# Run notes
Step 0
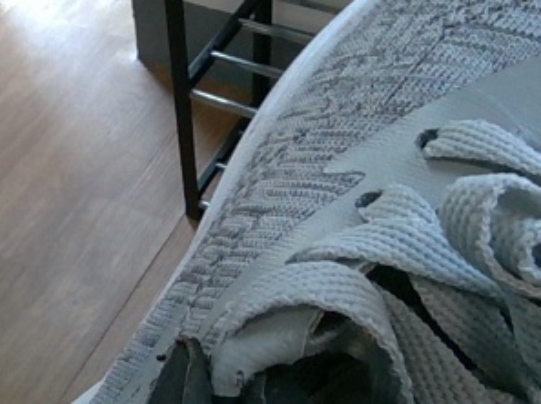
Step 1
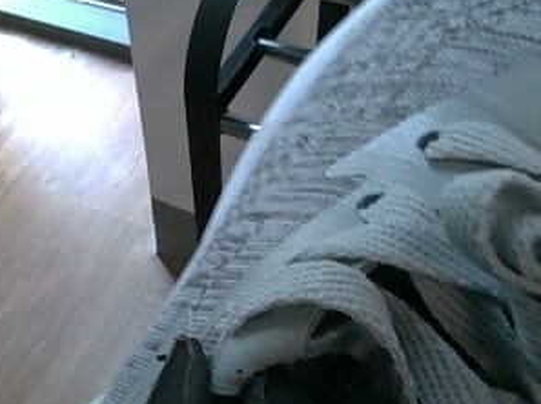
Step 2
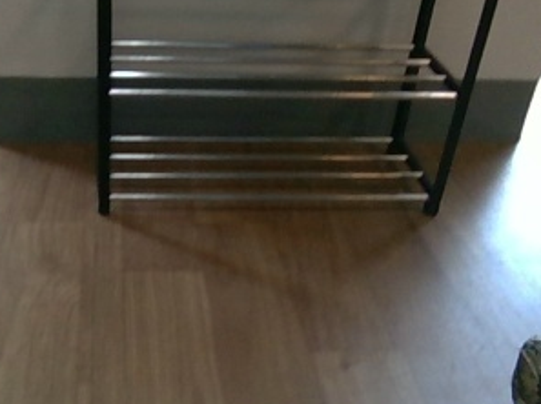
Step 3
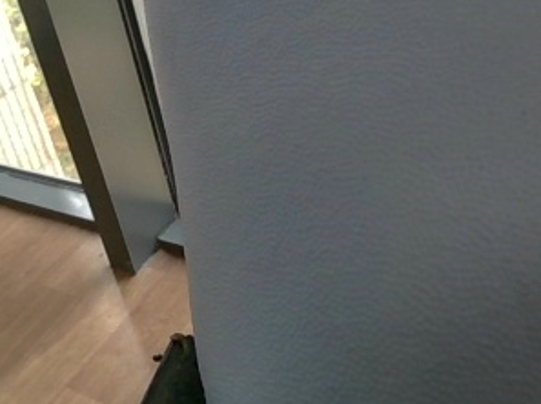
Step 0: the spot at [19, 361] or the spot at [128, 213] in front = the spot at [19, 361]
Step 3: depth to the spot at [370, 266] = 0.07 m
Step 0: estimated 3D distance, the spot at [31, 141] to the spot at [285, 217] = 1.04 m
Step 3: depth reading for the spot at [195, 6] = 0.08 m
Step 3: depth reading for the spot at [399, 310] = 0.07 m
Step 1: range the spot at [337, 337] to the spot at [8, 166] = 1.13 m
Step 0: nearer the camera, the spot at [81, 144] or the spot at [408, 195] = the spot at [408, 195]
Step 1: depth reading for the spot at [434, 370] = 0.09 m
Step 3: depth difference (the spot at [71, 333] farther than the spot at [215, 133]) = 1.02 m
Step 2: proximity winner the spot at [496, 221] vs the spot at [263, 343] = the spot at [263, 343]
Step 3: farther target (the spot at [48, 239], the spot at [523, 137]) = the spot at [48, 239]
